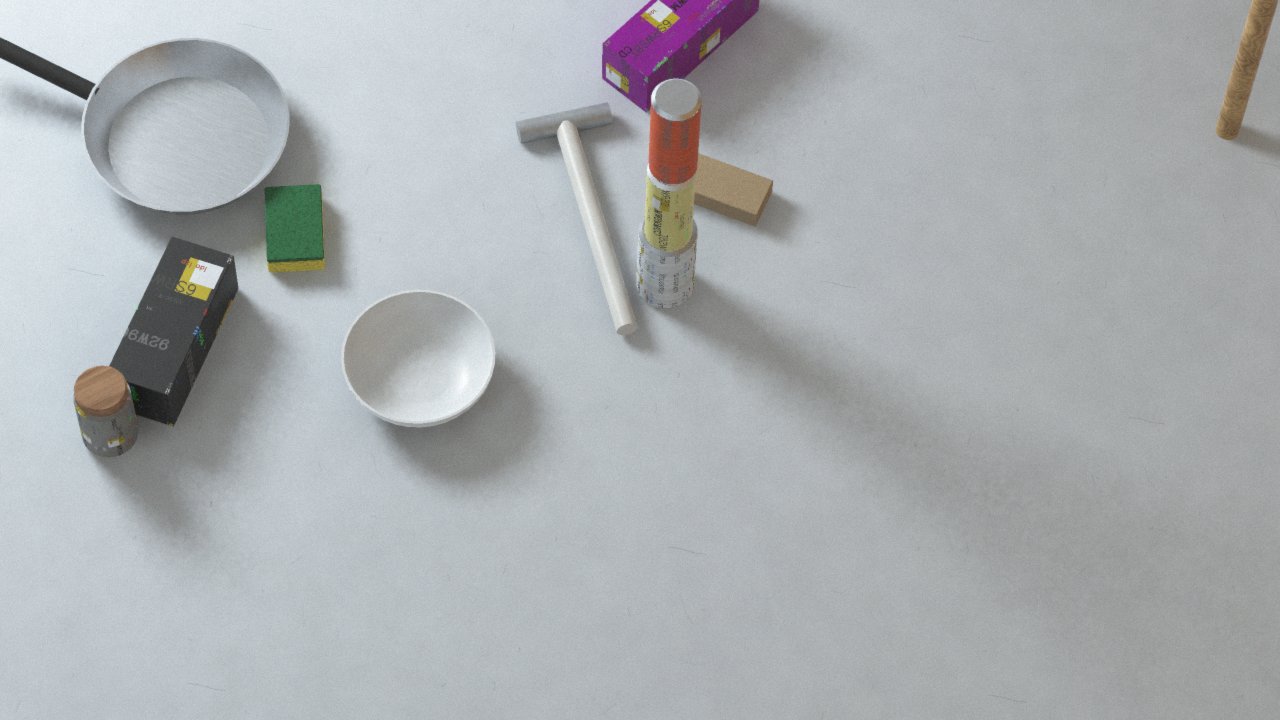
How far from the camera would you say the sponge near (294, 228) is? Answer in m. Reply in plain English.
Depth: 4.16 m.

Estimate the distance between the camera and the jar near (105, 411). Answer in m. Reply in plain English.
I'd estimate 3.95 m.

Give me the range from the camera to the box near (175, 327). Answer in m. Reply in plain English.
It's 4.04 m away.

So how far is the can near (665, 271) from the box near (175, 327)? Answer in m. Reply in plain English.
Roughly 0.55 m in a straight line.

Tell me the distance from the viewpoint to the can near (665, 271). Answer in m. Reply in plain English.
Roughly 4.07 m from the viewpoint.

Now find how far the sponge near (294, 228) is from the jar near (105, 411). Answer in m. Reply in plain English.
About 0.35 m, straight-line.

Pixel (124, 543) is how far from the camera? Answer in m. Reply in plain English.
Depth: 3.99 m.

Can you tell how far pixel (1089, 605) is from the camera? Answer in m. Reply in plain English.
Roughly 3.97 m from the viewpoint.

